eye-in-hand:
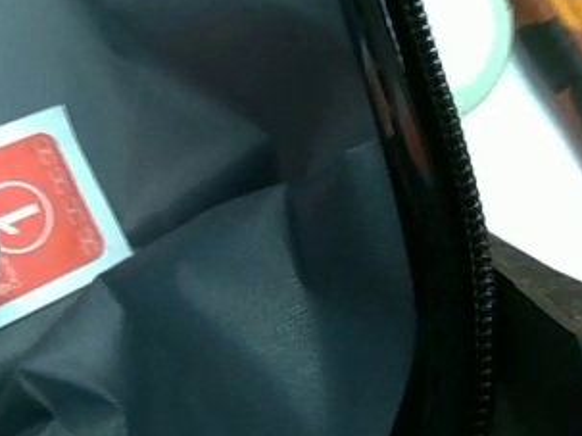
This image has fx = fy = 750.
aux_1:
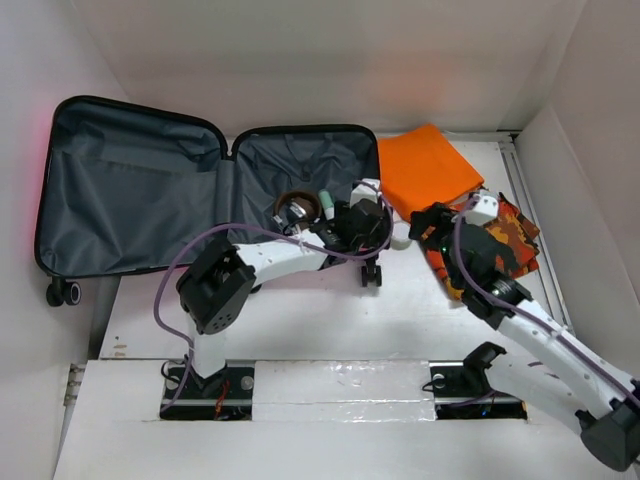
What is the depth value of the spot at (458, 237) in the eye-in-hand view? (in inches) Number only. 3.5
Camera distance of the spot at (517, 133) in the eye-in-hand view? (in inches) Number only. 11.5
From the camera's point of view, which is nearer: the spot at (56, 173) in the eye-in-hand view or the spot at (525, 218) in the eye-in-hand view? spot at (56, 173) in the eye-in-hand view
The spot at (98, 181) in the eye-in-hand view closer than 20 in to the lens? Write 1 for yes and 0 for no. 1
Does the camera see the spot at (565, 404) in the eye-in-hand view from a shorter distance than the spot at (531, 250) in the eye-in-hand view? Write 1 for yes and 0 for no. 1
